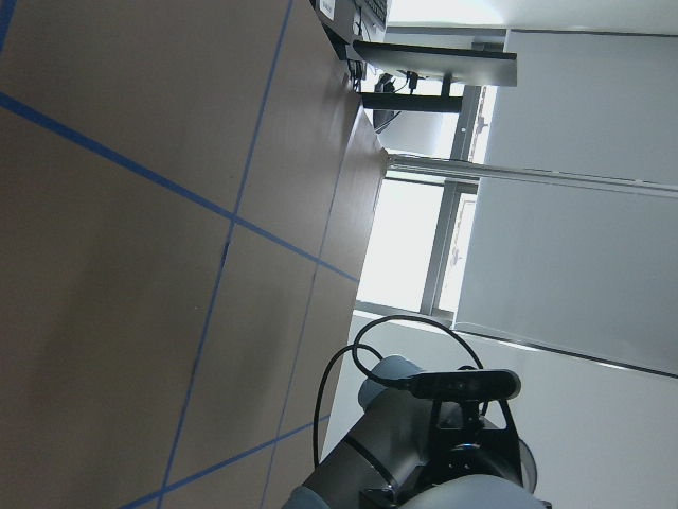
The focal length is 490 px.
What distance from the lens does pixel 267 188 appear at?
2.585 ft

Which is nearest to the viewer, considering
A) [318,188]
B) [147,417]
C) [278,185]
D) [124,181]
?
[124,181]

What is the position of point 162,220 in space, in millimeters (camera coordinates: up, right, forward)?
(42, -205, 571)

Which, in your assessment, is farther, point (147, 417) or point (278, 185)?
point (278, 185)

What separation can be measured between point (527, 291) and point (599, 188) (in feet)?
1.350

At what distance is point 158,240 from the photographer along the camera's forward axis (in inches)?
22.56

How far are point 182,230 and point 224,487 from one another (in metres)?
0.459

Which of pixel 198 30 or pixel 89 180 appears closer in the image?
pixel 89 180

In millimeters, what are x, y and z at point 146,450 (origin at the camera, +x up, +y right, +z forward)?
(-248, -246, 628)

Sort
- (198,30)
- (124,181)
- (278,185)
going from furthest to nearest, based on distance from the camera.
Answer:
(278,185) > (198,30) > (124,181)

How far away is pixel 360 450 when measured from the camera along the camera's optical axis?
46.0 centimetres

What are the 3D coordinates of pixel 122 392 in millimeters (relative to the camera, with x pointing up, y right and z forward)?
(-158, -251, 569)

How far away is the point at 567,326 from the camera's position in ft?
5.530

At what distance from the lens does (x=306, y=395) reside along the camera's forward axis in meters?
1.031

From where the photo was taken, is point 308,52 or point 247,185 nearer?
point 247,185

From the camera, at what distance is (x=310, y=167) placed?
2.957 feet

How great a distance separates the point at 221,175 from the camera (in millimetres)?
668

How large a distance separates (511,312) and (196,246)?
1367mm

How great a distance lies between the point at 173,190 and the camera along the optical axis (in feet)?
1.892

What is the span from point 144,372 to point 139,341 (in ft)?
0.148

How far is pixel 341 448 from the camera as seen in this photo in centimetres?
47.9

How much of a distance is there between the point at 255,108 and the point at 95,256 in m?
0.332

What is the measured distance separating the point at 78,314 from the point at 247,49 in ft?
1.329
